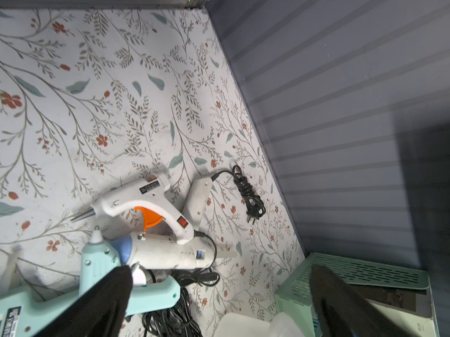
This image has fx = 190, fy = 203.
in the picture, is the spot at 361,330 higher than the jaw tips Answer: no
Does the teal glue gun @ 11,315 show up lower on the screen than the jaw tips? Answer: yes
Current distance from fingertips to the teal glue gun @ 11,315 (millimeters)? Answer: 216 mm
